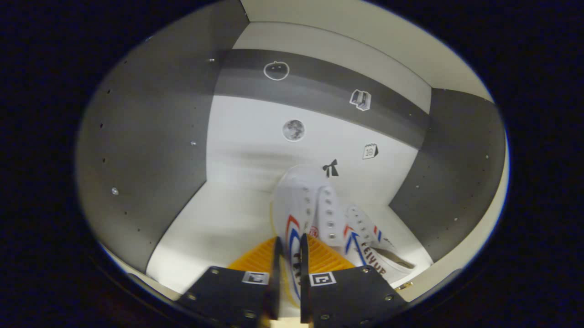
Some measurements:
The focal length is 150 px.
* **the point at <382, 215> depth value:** 32.1 cm.
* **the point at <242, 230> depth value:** 21.2 cm.
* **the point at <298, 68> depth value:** 20.8 cm.
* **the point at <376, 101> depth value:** 23.5 cm.
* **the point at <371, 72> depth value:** 20.6 cm.
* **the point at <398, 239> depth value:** 23.5 cm.
